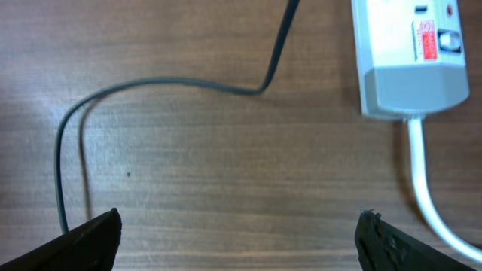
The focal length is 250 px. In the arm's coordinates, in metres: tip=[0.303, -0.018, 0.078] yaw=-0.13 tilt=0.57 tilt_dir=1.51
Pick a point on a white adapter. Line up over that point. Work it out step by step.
White adapter: at (410, 55)
Where the gripper would land: (244, 197)
Error right in the picture ≈ 0.110 m
Error up in the picture ≈ 0.096 m
Picture right, in the arm's axes = (cos(yaw), sin(yaw)) = (cos(-0.13), sin(-0.13)) = (0.992, -0.130)
Picture up, in the arm's axes = (-sin(yaw), cos(yaw)) = (0.130, 0.992)
Move = error right × picture right + error up × picture up = 0.110 × (0.992, -0.130) + 0.096 × (0.130, 0.992) = (0.122, 0.081) m
Target = tip + move = (0.303, -0.018) + (0.122, 0.081) = (0.425, 0.063) m
Distance to move = √(0.122² + 0.081²) = 0.146 m
Lined up already (within 0.02 m)? 0.146 ≥ 0.02, so no
